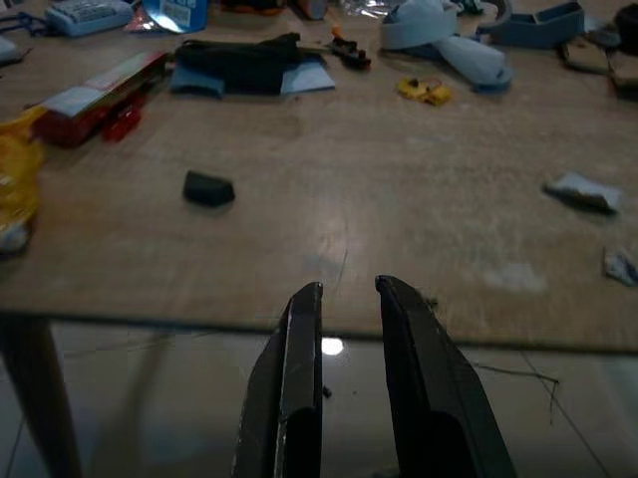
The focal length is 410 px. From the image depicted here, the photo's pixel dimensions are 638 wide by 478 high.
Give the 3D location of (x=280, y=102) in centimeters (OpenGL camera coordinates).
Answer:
(-3.3, 12.0, -36.6)

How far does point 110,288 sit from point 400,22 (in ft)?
1.27

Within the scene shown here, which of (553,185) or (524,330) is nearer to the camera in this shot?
(524,330)

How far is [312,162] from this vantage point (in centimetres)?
29.6

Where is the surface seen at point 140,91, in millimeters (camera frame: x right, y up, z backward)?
(-157, 129, -363)

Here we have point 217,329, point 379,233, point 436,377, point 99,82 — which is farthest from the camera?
point 99,82

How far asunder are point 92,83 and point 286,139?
6.13 inches

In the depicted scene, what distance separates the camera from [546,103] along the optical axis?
38.3 cm

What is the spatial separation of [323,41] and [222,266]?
0.36 meters

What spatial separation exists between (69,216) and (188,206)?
6.9 cm

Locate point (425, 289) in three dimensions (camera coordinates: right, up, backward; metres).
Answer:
(0.055, -0.027, -0.215)

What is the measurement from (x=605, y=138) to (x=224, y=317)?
1.090ft

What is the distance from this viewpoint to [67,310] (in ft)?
0.65

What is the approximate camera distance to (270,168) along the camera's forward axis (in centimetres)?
28.9

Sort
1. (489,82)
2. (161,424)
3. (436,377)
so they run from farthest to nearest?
1. (161,424)
2. (489,82)
3. (436,377)

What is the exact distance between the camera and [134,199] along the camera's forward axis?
26.0cm

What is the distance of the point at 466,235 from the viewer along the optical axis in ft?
0.81

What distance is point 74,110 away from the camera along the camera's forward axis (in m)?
0.28

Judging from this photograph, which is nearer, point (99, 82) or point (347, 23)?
point (99, 82)

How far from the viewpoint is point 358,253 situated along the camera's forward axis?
0.762 ft

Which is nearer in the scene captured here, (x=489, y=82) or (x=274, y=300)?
(x=274, y=300)

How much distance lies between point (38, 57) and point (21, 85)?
71 millimetres

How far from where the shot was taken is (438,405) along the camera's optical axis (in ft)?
0.22
